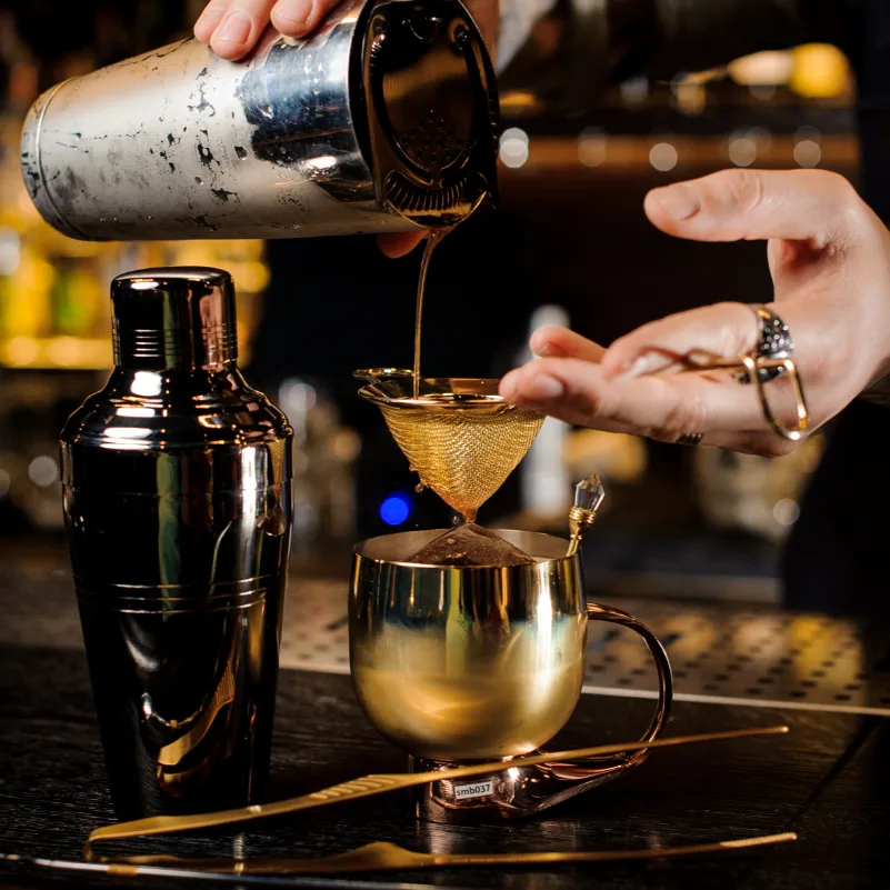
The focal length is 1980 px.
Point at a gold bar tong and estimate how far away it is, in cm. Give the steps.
Position in the image: (400, 853)
Edge pixels: (83, 853), (789, 837)
Span in pixels = sqrt((789 - 83)^2 + (853 - 837)^2) = 706 px
Actual span: about 25.7 cm
Depth = focal length * actual span / span in pixels = 1980 * 25.7 / 706 = 72.1 cm
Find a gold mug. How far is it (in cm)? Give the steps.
Position in the image: (482, 668)
Edge pixels: (356, 546), (600, 783)
Span in pixels = sqrt((600 - 356)^2 + (783 - 546)^2) = 340 px
Actual span: about 12.9 cm
Depth = focal length * actual span / span in pixels = 1980 * 12.9 / 340 = 75.1 cm
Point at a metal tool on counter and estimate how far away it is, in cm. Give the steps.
Position in the image: (383, 787)
Edge pixels: (89, 837), (783, 726)
Span in pixels = sqrt((783 - 89)^2 + (837 - 726)^2) = 703 px
Actual span: about 26.3 cm
Depth = focal length * actual span / span in pixels = 1980 * 26.3 / 703 = 74.1 cm
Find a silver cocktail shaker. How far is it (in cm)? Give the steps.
Position in the image: (181, 548)
Edge pixels: (172, 272), (186, 810)
Span in pixels = sqrt((186 - 172)^2 + (810 - 272)^2) = 538 px
Actual span: about 20.7 cm
Depth = focal length * actual span / span in pixels = 1980 * 20.7 / 538 = 76.2 cm
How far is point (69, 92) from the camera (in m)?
0.877
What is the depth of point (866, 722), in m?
0.903
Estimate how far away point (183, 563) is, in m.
0.755
